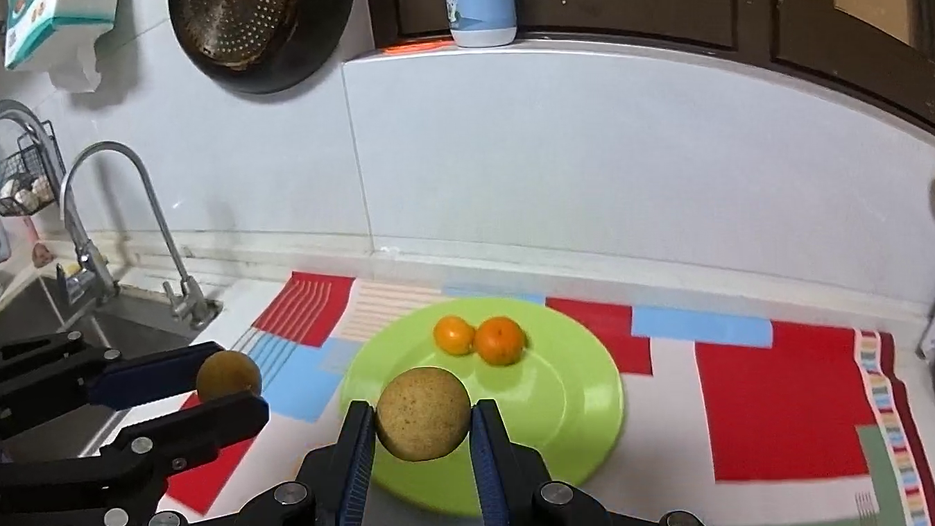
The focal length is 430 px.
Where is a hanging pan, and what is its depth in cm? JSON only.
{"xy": [263, 1], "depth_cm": 28.2}
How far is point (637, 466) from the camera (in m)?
0.26
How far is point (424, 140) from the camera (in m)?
0.37
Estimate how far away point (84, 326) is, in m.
0.54
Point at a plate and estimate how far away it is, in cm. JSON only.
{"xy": [582, 397], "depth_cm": 30.4}
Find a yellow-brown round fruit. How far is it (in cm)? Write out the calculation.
Location: (423, 412)
Opposite edges: (421, 366), (425, 461)
Size in the image = sqrt((425 - 421)**2 + (461 - 366)**2) = 95 px
Actual size ~ 2.6 cm
Depth = focal length * actual size / size in the image = 430 * 2.6 / 95 = 11.8 cm
